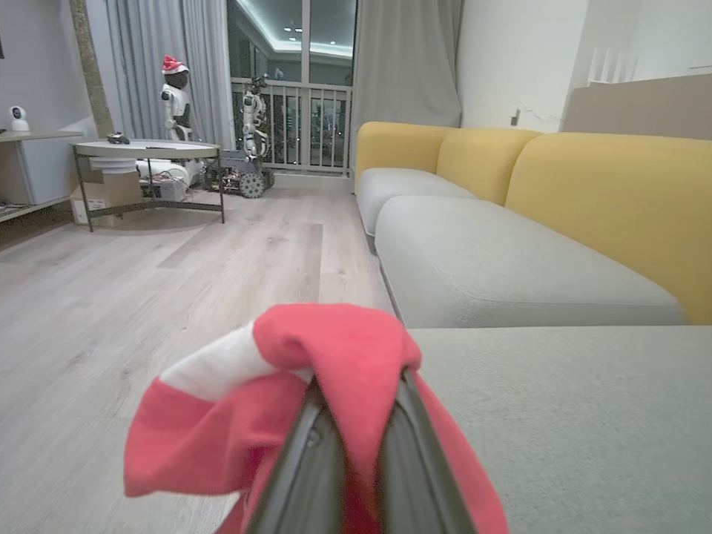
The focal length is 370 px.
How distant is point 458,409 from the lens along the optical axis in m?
0.406

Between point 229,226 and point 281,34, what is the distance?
91.97 inches

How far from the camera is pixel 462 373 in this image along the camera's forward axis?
47.2cm

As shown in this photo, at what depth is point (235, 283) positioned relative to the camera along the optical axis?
155.6 cm

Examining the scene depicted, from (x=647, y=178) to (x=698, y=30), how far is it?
1137 mm

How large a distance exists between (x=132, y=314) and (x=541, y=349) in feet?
4.153

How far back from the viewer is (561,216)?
4.383 feet

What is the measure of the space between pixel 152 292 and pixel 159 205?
3.874 feet

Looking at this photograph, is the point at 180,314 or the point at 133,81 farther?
the point at 133,81

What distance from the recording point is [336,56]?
3.632 metres

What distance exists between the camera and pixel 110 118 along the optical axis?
261.5cm

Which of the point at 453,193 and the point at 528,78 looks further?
the point at 528,78

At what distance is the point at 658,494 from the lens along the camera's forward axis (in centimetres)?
31.0

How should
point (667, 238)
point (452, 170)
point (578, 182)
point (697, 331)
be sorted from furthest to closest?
point (452, 170) > point (578, 182) > point (667, 238) > point (697, 331)

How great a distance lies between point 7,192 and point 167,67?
5.301ft

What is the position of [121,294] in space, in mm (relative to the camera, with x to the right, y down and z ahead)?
(-885, 103, 1404)

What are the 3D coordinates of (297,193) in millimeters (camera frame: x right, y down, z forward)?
(-546, -695, 3522)

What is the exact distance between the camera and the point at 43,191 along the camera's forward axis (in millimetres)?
1921

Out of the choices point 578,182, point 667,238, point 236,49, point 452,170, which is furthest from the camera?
point 236,49

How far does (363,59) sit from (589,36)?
2.099 m

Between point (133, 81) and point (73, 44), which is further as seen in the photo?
point (133, 81)

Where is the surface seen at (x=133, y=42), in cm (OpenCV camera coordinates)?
(-188.6, -190.2, 310.6)

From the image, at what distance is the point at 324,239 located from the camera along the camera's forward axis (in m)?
2.215
